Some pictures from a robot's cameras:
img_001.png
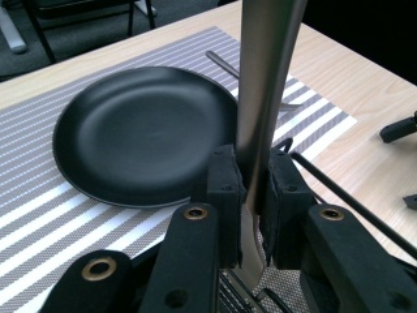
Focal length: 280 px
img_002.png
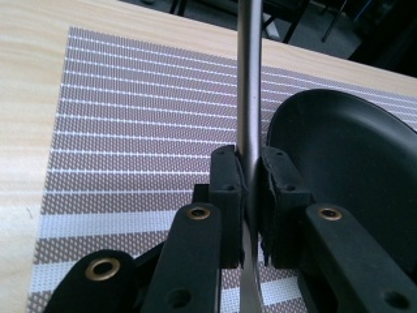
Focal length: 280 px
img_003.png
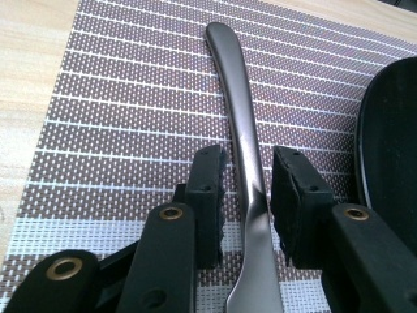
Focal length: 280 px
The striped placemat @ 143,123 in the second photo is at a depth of 19.1 cm.
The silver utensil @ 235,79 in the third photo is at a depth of 13.9 cm.
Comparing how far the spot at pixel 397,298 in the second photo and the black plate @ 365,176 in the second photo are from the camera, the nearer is the spot at pixel 397,298 in the second photo.
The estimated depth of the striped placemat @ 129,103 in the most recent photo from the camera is 12.5 cm.
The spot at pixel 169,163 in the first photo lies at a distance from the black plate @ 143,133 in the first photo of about 5.4 cm.
